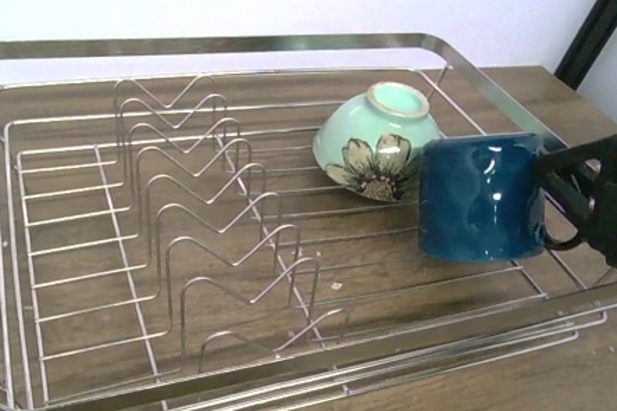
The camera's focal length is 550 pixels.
**Question:** For the mug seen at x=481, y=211 to end up at the bowl seen at x=366, y=146, does it shift right or left?
(A) left
(B) right
**Answer:** A

**Question:** Does the mug measure under 7 inches across?
(A) Yes
(B) No
**Answer:** A

**Question:** Compared to the bowl seen at x=366, y=146, is the mug down or up on screen?
(A) up
(B) down
**Answer:** B

